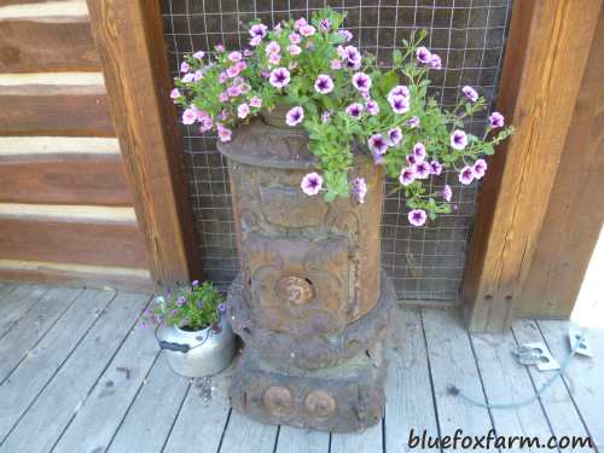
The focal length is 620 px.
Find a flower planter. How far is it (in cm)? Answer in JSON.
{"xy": [306, 289], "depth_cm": 149.9}
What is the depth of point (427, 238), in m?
1.992
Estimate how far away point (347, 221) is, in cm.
147.1
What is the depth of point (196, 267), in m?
2.124
